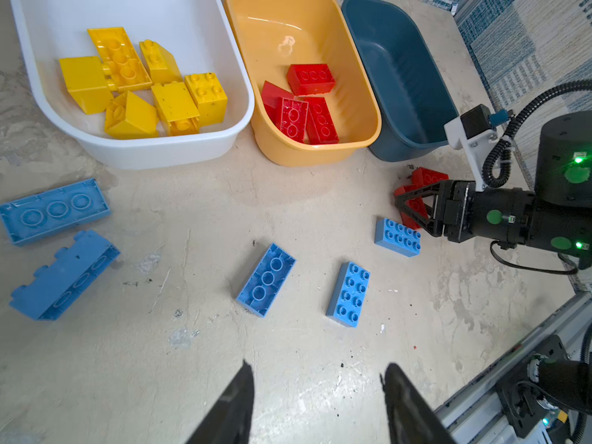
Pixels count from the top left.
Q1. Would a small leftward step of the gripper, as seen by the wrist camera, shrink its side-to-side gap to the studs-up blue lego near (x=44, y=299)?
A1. yes

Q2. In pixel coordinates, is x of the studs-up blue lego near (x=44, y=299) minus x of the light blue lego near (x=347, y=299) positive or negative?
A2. negative

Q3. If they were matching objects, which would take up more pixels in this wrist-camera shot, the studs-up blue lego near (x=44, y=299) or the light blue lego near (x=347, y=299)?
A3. the studs-up blue lego

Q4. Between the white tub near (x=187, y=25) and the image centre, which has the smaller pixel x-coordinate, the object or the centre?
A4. the object

